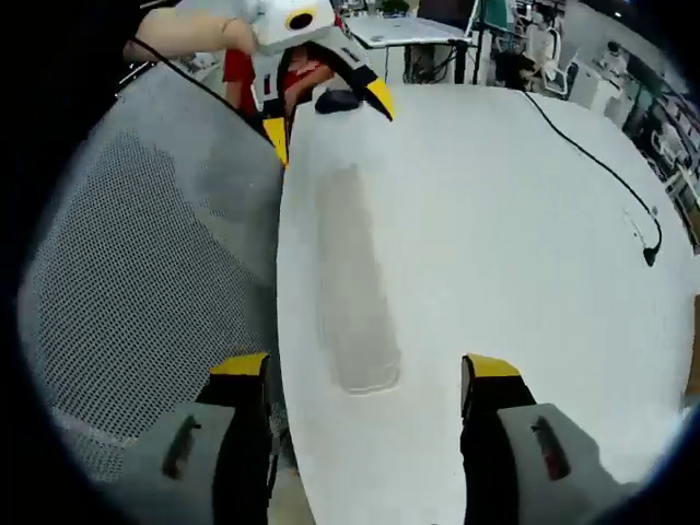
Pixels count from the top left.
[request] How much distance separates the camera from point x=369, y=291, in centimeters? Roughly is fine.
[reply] 23
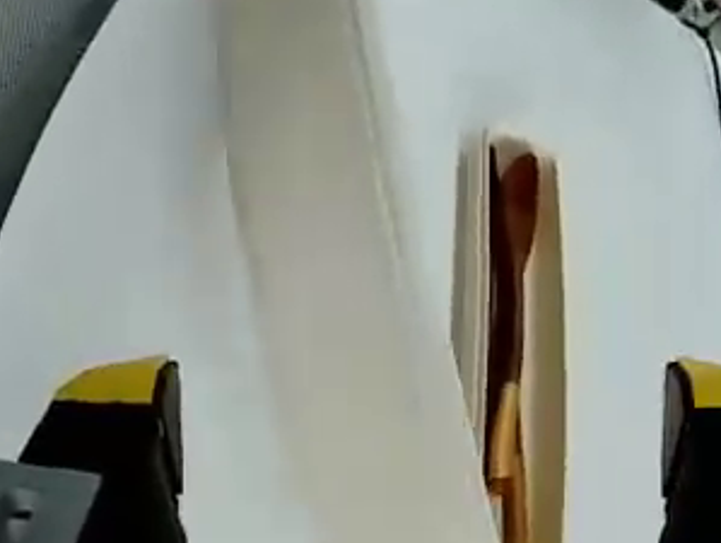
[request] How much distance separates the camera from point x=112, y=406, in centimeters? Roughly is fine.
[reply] 9
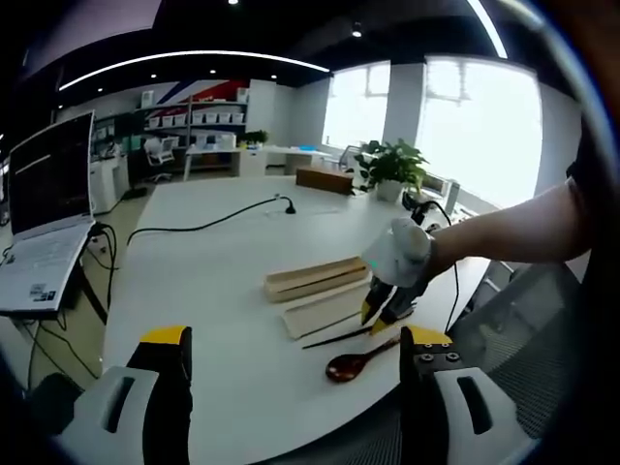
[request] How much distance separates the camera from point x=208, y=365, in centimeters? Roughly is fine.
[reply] 22
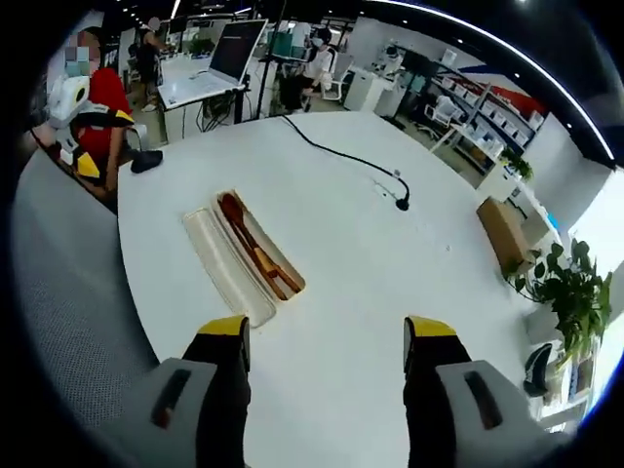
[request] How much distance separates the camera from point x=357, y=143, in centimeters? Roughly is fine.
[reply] 69
